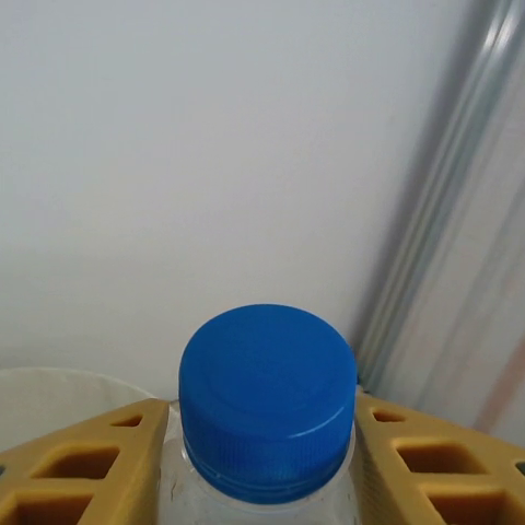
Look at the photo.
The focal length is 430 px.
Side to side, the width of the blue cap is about 1.2 inches.
